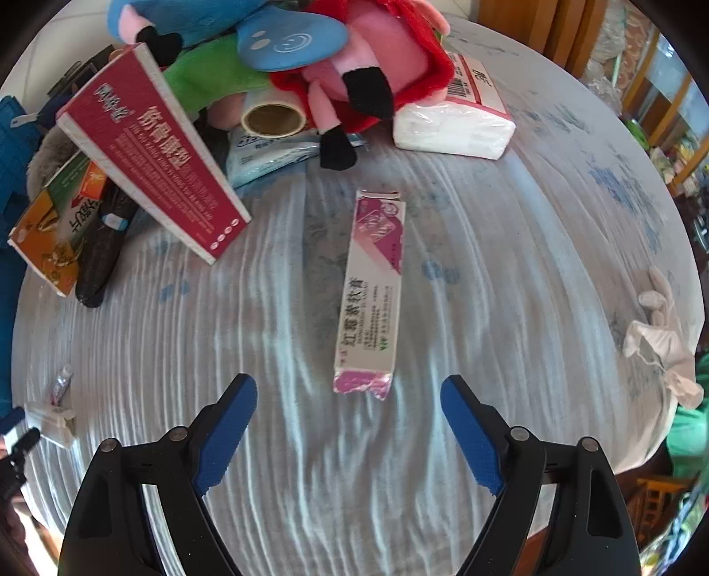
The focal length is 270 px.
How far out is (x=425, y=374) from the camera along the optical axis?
0.134 metres

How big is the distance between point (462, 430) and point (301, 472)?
3.46 inches

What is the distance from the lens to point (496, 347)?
0.134 meters

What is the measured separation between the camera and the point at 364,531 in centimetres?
11.0

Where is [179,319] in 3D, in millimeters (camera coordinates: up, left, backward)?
(-11, 112, -155)

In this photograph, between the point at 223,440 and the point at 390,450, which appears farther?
the point at 390,450

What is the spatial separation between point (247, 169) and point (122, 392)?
190 mm

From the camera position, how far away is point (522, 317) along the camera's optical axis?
0.137 metres

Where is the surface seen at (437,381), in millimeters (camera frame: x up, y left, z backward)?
(-41, -45, -132)

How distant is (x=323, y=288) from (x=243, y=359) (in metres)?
0.061

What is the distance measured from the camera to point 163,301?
0.160 m

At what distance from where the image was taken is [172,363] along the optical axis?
14.7 centimetres

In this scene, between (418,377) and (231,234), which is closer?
(418,377)

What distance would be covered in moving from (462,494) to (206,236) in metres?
0.208

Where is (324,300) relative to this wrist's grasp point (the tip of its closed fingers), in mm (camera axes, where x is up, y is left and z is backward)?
(38, 15, -20)

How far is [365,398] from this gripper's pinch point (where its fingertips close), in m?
0.015

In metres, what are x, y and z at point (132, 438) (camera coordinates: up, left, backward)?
(-0.098, 0.157, -0.132)

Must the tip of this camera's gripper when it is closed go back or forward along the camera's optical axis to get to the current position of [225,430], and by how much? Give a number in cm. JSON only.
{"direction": "back", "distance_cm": 5.0}

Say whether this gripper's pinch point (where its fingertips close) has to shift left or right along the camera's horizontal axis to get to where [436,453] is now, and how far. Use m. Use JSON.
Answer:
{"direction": "right", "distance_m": 0.044}

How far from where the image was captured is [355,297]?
129 mm

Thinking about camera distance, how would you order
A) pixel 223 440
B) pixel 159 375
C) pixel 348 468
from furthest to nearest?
pixel 159 375 > pixel 348 468 > pixel 223 440

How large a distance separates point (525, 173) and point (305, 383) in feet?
0.724

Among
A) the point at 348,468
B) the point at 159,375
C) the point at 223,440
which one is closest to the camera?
the point at 223,440

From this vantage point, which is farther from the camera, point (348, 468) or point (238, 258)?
point (238, 258)

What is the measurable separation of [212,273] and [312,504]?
15.2 cm

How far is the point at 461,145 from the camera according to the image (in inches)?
6.50

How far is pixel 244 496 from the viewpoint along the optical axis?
0.393 feet
